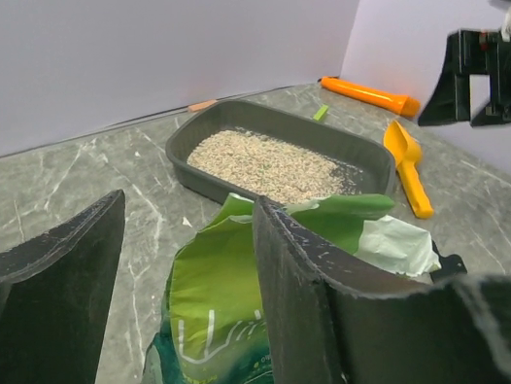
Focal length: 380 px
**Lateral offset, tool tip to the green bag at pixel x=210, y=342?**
Close to 1.0 cm right.

